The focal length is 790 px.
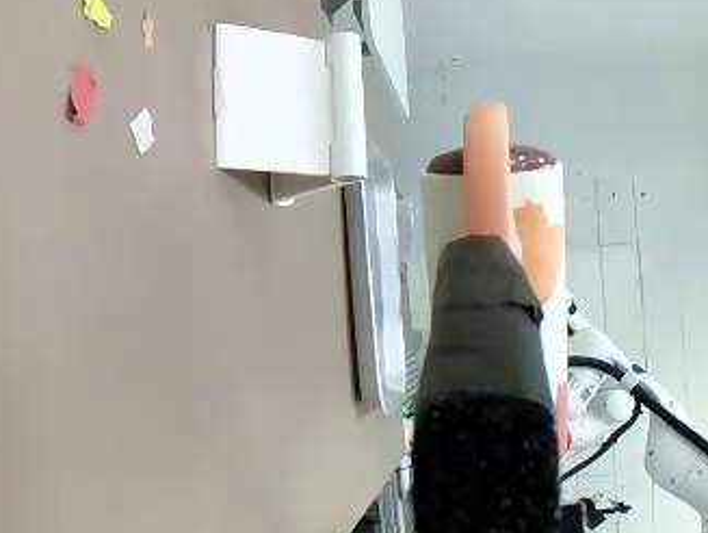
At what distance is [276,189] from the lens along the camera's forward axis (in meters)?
0.633

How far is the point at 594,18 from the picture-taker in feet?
12.435

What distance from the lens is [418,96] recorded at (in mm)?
4349

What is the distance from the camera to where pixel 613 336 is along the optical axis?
3978 mm

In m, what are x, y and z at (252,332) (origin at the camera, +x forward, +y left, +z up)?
(0.564, 0.074, -0.047)

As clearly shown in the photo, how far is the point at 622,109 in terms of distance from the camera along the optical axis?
4103mm

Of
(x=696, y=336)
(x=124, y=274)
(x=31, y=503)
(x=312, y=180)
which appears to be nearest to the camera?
(x=31, y=503)

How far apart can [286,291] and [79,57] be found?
359mm

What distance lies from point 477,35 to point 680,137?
49.12 inches

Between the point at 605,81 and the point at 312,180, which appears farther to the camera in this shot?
the point at 605,81

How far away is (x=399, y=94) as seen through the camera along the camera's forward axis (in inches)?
68.94

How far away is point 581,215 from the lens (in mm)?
4090

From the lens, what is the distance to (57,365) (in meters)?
0.304

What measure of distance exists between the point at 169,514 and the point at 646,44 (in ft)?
13.716

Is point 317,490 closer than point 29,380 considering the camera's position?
No

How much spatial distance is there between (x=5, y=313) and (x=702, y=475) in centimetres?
111.7

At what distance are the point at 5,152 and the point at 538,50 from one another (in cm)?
420.7

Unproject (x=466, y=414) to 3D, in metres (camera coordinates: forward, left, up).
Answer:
(0.091, -0.013, -0.017)

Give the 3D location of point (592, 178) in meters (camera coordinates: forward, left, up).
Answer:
(4.098, -1.278, 0.484)

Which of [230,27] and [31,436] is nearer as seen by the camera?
[31,436]

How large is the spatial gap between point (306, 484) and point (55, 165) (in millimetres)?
432

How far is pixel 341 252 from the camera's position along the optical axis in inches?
35.69

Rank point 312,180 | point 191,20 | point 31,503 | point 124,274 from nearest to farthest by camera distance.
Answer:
point 31,503 → point 124,274 → point 191,20 → point 312,180
